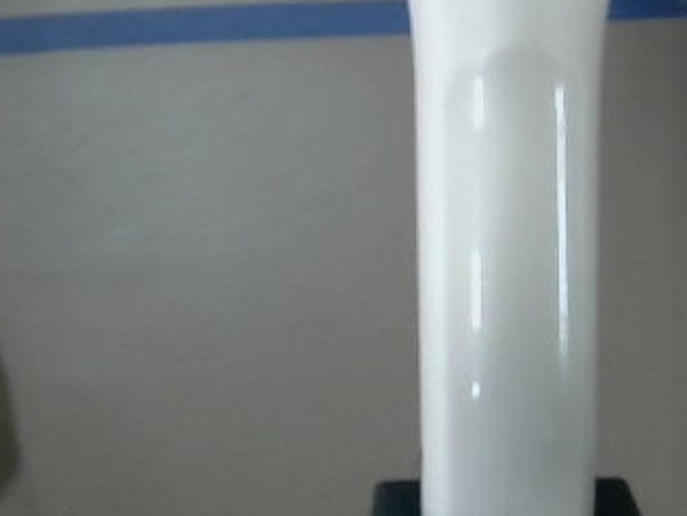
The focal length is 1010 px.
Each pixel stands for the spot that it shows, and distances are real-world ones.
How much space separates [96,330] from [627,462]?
0.562ft

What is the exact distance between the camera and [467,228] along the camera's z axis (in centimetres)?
11.9

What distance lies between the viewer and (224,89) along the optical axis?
0.913 ft

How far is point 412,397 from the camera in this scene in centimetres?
31.7

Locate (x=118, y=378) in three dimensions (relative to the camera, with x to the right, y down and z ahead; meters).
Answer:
(-0.070, 0.037, 0.324)

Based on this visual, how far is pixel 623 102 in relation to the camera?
269 mm

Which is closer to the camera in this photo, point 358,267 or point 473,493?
point 473,493

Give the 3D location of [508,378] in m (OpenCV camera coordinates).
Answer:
(0.020, 0.014, 0.121)

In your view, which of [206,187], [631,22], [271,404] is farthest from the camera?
[271,404]

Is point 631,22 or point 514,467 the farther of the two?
point 631,22

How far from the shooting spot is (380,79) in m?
0.273

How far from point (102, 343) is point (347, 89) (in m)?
0.112

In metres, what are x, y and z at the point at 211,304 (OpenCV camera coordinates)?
(-0.039, 0.014, 0.309)

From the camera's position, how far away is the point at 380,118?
10.93 inches

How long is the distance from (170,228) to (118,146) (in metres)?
0.028

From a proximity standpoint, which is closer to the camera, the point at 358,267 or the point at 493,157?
the point at 493,157

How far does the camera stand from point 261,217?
29.4cm

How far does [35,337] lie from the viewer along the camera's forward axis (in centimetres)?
31.9

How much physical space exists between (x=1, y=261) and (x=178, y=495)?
0.096 metres

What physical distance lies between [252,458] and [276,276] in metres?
0.067

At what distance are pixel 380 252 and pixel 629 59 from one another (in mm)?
90

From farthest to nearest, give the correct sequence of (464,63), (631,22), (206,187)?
(206,187), (631,22), (464,63)

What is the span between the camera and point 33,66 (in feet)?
0.920
